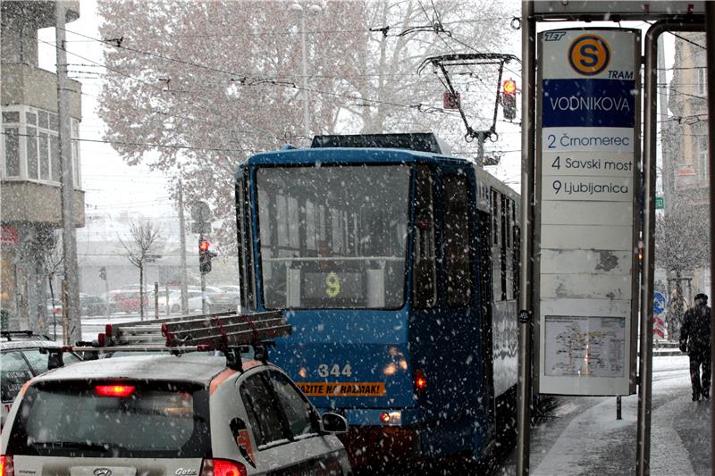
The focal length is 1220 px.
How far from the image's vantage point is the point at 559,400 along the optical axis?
2167 centimetres

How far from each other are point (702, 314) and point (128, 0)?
33493 millimetres

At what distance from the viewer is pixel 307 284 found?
11703 mm

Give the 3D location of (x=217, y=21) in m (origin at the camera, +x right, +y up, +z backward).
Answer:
(-5.38, 8.31, -46.94)

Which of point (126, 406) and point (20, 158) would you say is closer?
point (126, 406)

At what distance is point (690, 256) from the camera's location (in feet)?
128

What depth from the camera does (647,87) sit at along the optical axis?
7.89m

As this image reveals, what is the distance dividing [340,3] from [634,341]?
131ft

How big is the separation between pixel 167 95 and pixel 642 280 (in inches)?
1582

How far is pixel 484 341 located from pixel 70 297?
15.3 m

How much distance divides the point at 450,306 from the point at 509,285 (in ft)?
11.2

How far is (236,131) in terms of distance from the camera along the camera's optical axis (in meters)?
45.8

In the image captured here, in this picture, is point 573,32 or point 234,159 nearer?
point 573,32

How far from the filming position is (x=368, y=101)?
47656mm

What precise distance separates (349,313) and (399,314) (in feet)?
1.57

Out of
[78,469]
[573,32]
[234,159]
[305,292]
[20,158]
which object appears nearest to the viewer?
[78,469]

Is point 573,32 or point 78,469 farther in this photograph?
point 573,32

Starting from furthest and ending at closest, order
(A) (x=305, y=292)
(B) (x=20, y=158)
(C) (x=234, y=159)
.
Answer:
(C) (x=234, y=159) > (B) (x=20, y=158) > (A) (x=305, y=292)

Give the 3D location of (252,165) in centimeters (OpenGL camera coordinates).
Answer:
(-103, 71, -1199)

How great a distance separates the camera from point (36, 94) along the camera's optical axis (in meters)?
38.3

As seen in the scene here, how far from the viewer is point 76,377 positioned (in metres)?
6.39

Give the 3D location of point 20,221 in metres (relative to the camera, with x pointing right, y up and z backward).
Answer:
(-10.45, 0.53, -37.81)

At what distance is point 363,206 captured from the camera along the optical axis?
11.7 metres
